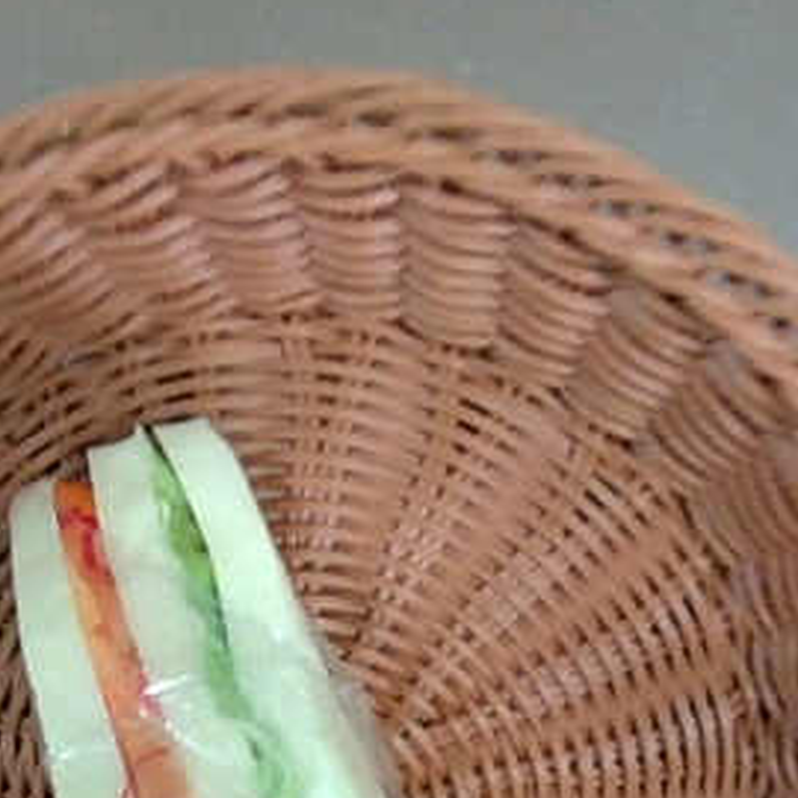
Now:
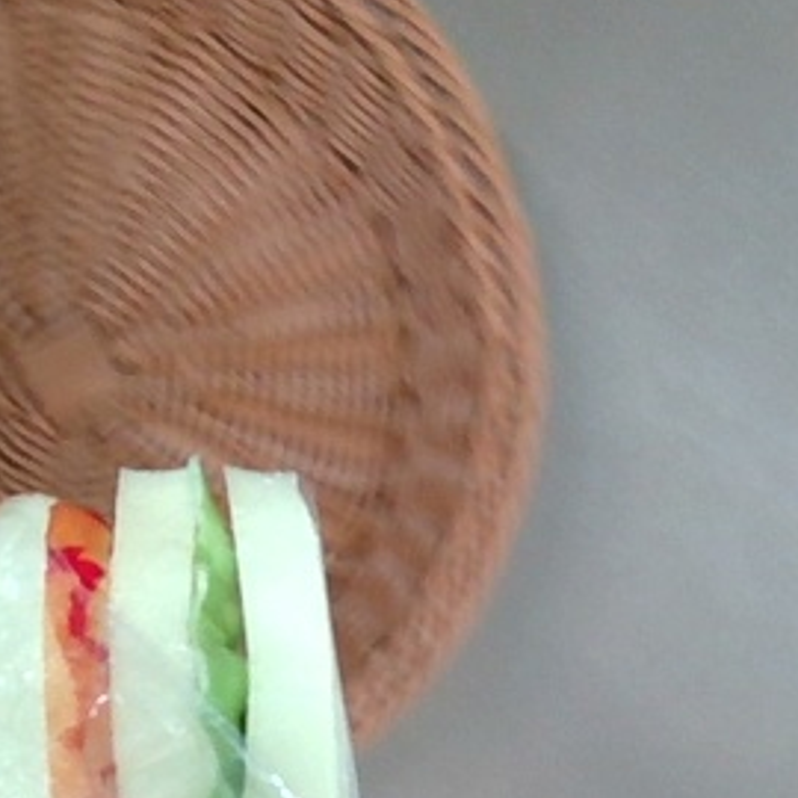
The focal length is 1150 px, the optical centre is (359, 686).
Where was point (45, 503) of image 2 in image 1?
moved
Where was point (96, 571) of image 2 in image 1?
moved
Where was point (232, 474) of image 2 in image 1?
moved
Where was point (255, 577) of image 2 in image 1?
moved
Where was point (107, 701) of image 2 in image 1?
moved
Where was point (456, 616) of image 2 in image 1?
out of view
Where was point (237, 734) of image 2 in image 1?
moved
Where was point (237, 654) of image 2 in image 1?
moved
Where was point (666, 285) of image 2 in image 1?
out of view
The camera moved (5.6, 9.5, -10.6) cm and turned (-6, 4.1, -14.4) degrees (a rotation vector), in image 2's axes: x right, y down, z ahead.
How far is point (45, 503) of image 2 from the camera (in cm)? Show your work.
Match in image 1: it moved, so can't triangulate
Depth: about 16.0 cm
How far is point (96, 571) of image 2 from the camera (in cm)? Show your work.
Match in image 1: it moved, so can't triangulate
Depth: about 15.2 cm
